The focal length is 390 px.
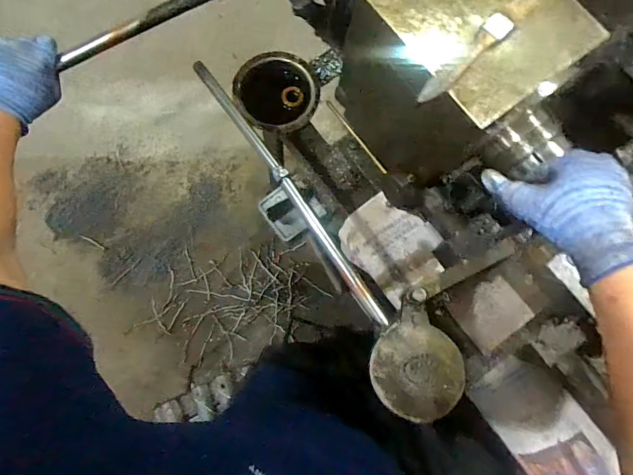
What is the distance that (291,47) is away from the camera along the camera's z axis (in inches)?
75.23

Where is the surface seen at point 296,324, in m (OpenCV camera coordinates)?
(-0.070, 0.294, 1.302)

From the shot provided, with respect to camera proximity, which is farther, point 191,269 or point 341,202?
point 191,269

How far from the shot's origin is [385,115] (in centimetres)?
56.3

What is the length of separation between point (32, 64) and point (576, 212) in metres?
0.57

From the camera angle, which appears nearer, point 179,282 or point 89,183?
point 179,282

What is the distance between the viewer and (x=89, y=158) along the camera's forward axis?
1.46 metres

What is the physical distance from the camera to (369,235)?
2.078 ft

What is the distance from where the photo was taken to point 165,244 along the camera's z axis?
134.1 centimetres

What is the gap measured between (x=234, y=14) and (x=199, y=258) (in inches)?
43.57

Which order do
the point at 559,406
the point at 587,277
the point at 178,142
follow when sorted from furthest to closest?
the point at 178,142
the point at 559,406
the point at 587,277

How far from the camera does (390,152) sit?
1.935 ft

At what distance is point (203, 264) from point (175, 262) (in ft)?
0.31

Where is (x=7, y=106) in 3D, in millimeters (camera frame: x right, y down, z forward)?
(-338, -143, 399)

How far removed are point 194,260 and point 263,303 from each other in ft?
0.94

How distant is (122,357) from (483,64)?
4.110 feet

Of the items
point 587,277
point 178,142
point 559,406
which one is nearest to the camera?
point 587,277

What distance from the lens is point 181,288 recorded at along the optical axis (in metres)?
1.31

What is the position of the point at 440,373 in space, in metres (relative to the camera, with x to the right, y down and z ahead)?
(0.132, 0.146, 0.424)

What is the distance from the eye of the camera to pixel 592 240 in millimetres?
325

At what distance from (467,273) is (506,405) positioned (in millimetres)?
262

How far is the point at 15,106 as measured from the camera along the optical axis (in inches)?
15.99

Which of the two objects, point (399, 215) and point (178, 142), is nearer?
point (399, 215)
